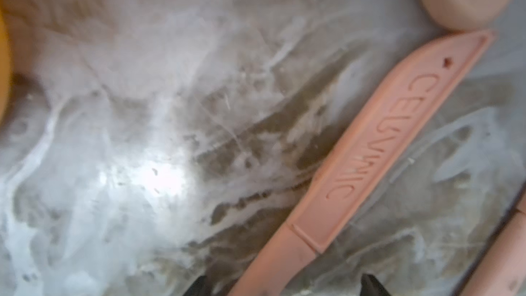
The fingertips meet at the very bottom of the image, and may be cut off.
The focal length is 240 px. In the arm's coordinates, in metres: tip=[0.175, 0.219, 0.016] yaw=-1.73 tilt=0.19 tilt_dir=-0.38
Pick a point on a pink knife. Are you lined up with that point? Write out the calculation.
Pink knife: pixel (369, 145)
Going straight down, the gripper lands at: (288, 279)
Gap right in the picture ≈ 0.026 m
Gap up in the picture ≈ 0.055 m
Picture right, in the arm's axes = (cos(yaw), sin(yaw)) = (cos(-1.73), sin(-1.73)) = (-0.159, -0.987)
Picture up, in the arm's axes = (-sin(yaw), cos(yaw)) = (0.987, -0.159)
Move = gap right × picture right + gap up × picture up = 0.026 × (-0.159, -0.987) + 0.055 × (0.987, -0.159) = (0.050, -0.034) m
New position = tip + move = (0.175, 0.219) + (0.050, -0.034) = (0.225, 0.185) m
Distance to move = √(0.050² + (-0.034)²) = 0.060 m
Lined up (within 0.02 m)? 0.060 ≥ 0.02, so no
